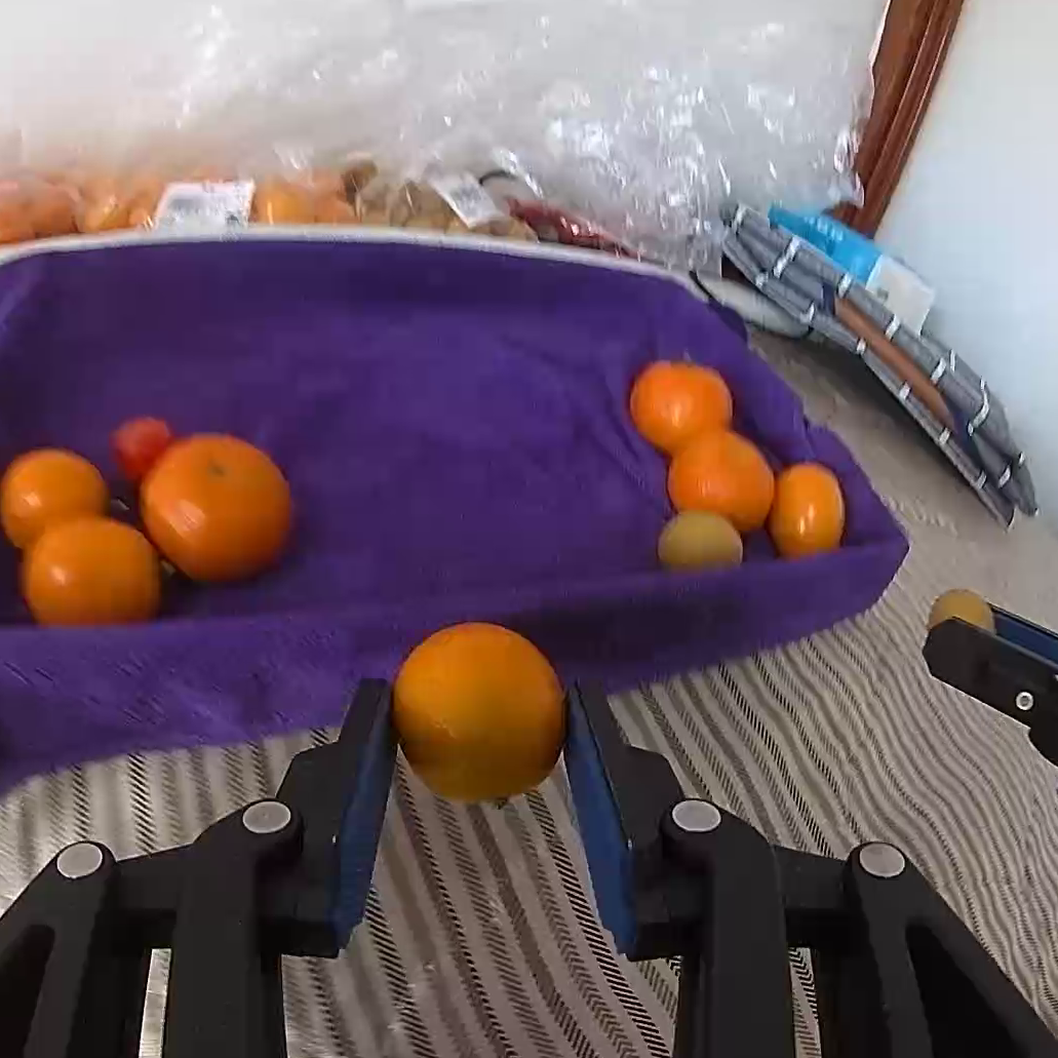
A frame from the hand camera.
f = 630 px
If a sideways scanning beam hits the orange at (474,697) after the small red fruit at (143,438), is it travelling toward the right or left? Right
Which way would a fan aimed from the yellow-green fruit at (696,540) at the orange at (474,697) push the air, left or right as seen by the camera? Left
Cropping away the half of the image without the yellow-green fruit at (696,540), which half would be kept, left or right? Right
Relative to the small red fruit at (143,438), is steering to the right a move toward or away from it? Away from
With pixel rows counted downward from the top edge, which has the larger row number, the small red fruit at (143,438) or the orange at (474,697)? The orange
